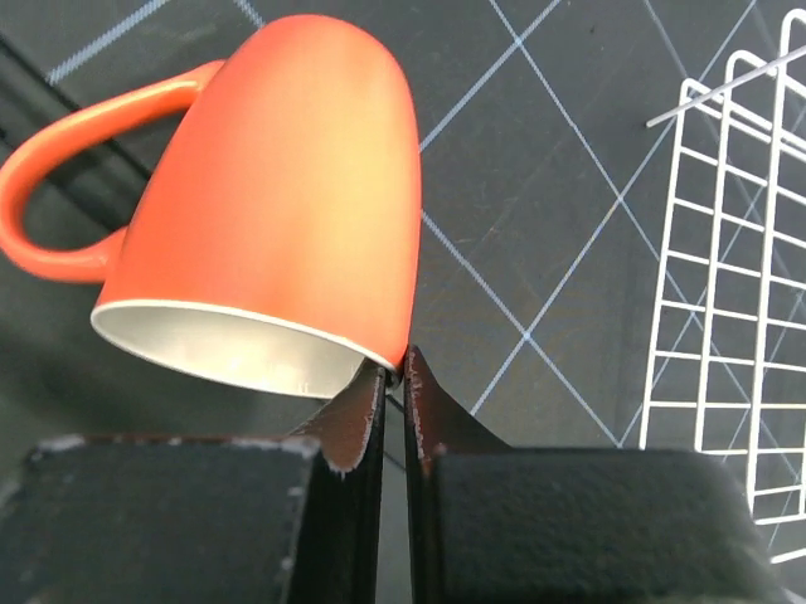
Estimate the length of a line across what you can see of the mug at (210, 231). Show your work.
Physical size ≈ 9.9 cm
Edge pixels: (210, 63), (210, 378)
Size in pixels = 378 - 63 = 315 px
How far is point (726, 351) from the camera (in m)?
0.35
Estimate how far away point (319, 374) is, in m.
0.17
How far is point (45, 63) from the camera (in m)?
0.16
